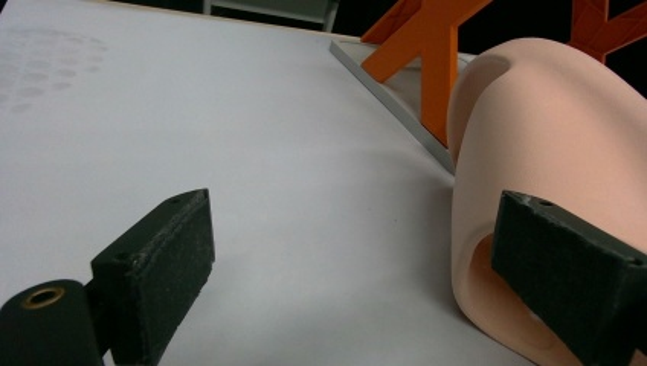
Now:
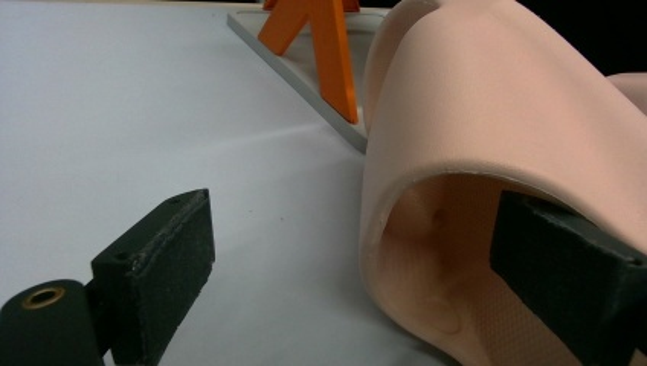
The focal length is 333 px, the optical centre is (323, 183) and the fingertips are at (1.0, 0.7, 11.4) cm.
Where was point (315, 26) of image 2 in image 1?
[426, 62]
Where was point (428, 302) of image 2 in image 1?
[523, 319]
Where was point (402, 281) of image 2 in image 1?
[495, 297]
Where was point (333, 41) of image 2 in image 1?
[443, 78]
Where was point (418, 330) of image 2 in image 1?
[512, 344]
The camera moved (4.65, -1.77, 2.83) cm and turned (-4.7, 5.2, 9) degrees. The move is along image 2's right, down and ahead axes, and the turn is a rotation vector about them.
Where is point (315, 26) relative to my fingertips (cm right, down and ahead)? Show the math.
Match in image 1: (426, 62)
Lens distortion: small
Without the rotation = (426, 62) rotated by (4.7, -5.2, -9) degrees = (374, 20)
Disparity in x = 374 - 315 = 59 px
Pixels from centre = 374 - 323 = 51 px
Depth = (focal length * move right - pixels from centre * move ahead) / disparity = (333 * 4.65 - 51 * 2.83) / 59 = (1548.45 - 144.33) / 59 = 1404.12 / 59 = 23.8 cm
Right of the camera = (x - centre x) * depth / focal length = (315 - 323) * 23.8 / 333 = -0.6 cm
Down from the camera = (y - centre y) * depth / focal length = (26 - 183) * 23.8 / 333 = -11.2 cm
Offset = (right, down, depth) - fingertips = (-0.6, -11.2, 23.8) - (1.0, 0.7, 11.4) = (-1.6, -11.9, 12.4) cm
Between the fingers? no
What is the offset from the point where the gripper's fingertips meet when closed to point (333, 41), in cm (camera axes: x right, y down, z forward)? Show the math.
Match in image 1: (443, 78)
Lens distortion: small
Without the rotation = (443, 78) rotated by (4.7, -5.2, -9) degrees = (393, 35)
Disparity in x = 393 - 333 = 60 px
Pixels from centre = 393 - 323 = 70 px
Depth = (focal length * move right - pixels from centre * move ahead) / disparity = (333 * 4.65 - 70 * 2.83) / 60 = (1548.45 - 198.1) / 60 = 1350.35 / 60 = 22.5 cm
Right of the camera = (x - centre x) * depth / focal length = (333 - 323) * 22.5 / 333 = 0.7 cm
Down from the camera = (y - centre y) * depth / focal length = (41 - 183) * 22.5 / 333 = -9.6 cm
Offset = (right, down, depth) - fingertips = (0.7, -9.6, 22.5) - (1.0, 0.7, 11.4) = (-0.3, -10.3, 11.1) cm
Between the fingers? no
